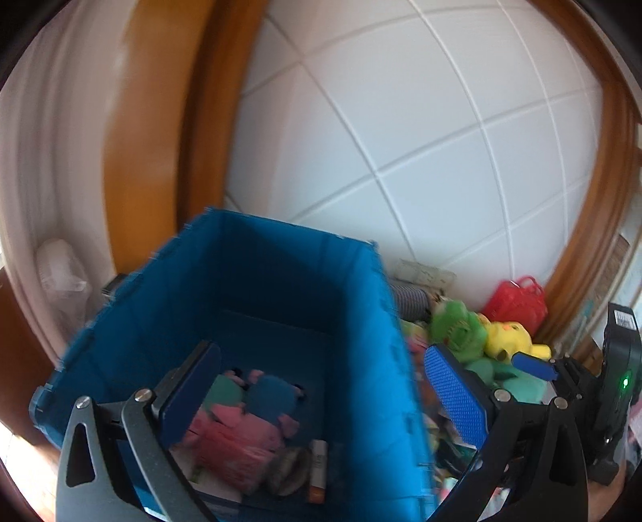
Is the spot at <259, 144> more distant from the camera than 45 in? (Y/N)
N.
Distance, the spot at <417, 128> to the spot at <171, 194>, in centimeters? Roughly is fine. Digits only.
73
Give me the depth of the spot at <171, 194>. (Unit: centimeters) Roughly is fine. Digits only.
55
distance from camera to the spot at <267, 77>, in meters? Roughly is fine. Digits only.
0.53
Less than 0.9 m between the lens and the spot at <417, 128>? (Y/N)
Y.
